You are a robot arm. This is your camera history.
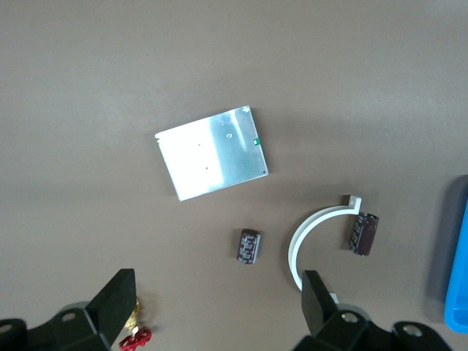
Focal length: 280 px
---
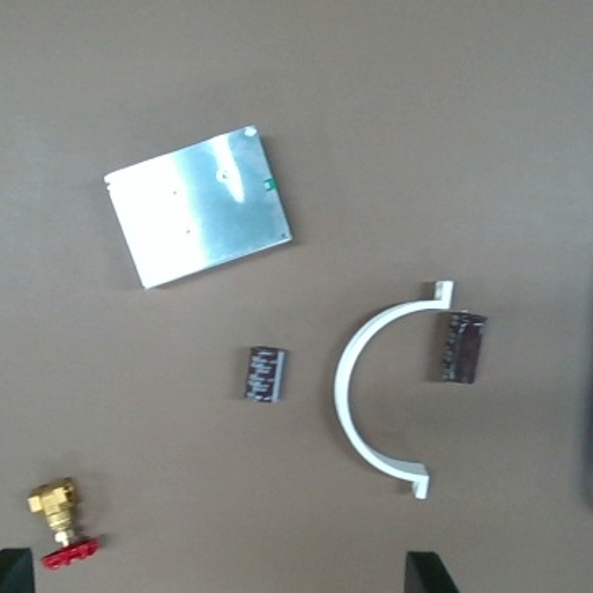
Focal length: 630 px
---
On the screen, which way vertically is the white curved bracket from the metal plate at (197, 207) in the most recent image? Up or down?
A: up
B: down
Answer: B
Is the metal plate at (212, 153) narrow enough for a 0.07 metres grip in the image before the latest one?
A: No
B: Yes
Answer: A
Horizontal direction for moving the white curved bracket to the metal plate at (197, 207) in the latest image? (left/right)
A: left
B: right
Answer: A
